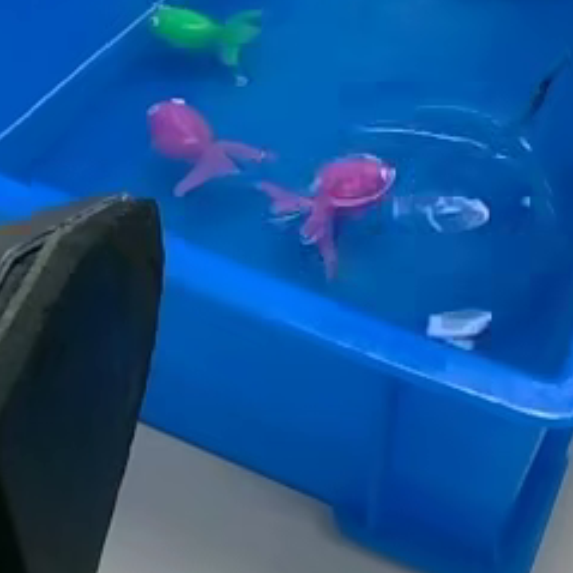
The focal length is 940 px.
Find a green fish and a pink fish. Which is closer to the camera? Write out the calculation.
Green fish: at (183, 27), depth ≈ 30.1 cm
Pink fish: at (353, 183), depth ≈ 26.6 cm
Comparison: 26.6 < 30.1
Closer: pink fish
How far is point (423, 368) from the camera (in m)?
0.164
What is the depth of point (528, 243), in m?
0.271
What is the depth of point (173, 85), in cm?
29.8
